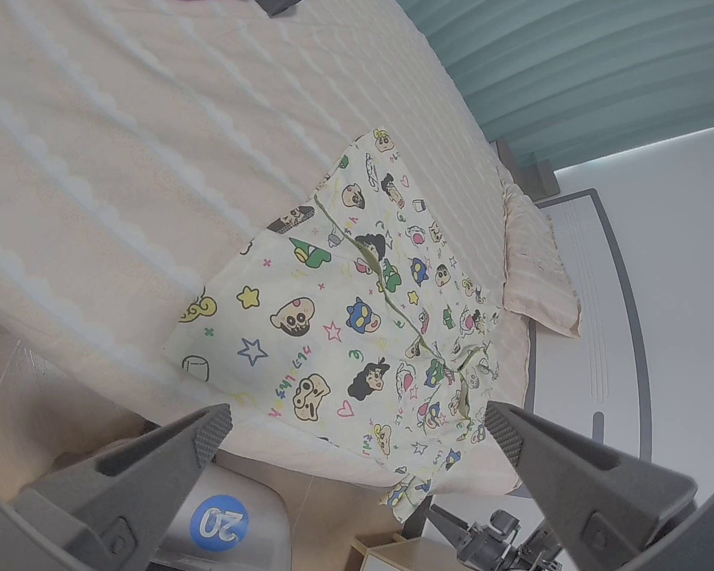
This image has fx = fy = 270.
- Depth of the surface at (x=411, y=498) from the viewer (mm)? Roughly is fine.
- 341 millimetres.
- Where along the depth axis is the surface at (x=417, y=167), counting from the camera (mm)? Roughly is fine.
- 517 millimetres.
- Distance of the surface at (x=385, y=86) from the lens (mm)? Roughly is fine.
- 496 millimetres.
